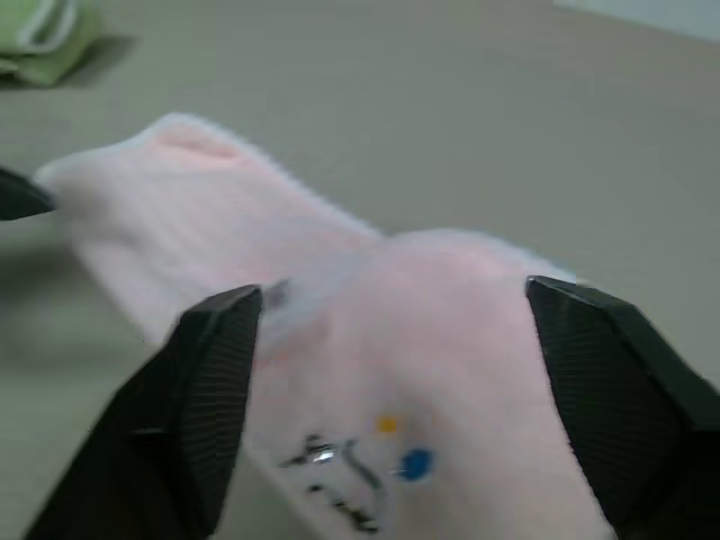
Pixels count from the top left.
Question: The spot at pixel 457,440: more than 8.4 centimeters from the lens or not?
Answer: Yes.

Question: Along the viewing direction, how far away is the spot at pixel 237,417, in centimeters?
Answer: 8.3 centimeters.

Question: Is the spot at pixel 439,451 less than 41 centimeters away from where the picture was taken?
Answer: Yes.

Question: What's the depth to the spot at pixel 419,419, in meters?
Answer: 0.179 meters.

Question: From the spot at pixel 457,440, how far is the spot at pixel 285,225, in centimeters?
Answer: 15.0 centimeters.

